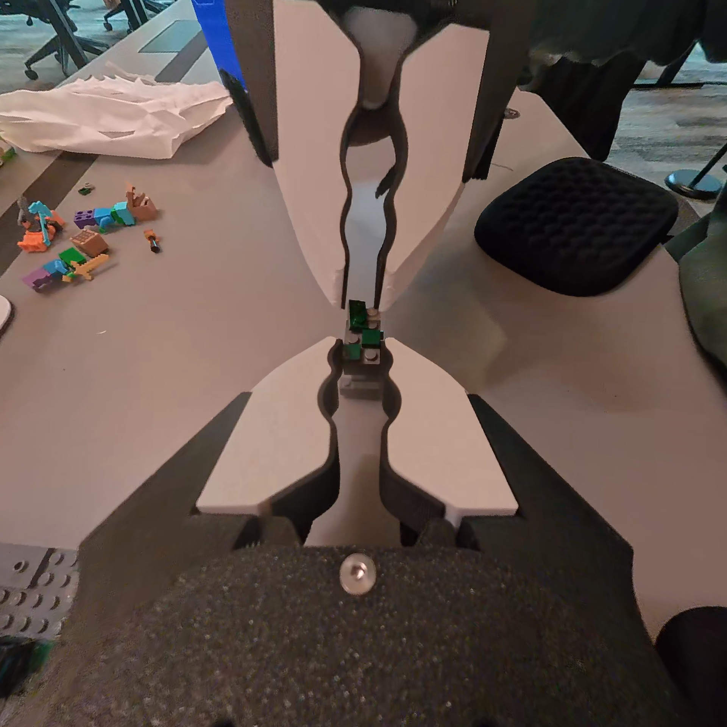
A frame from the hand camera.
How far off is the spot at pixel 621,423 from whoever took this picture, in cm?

Approximately 18.5 centimeters.

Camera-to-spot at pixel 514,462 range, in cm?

It's roughly 7.3 centimeters from the lens.

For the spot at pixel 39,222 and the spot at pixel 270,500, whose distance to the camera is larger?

It would be the spot at pixel 39,222.

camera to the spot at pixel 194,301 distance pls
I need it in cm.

Looks like 23.8 centimeters.

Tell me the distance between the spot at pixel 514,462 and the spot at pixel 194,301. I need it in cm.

24.6 centimeters

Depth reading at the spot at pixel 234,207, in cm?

Somewhere near 30.3 centimeters.

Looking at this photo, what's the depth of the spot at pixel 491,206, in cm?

About 27.1 centimeters from the camera.

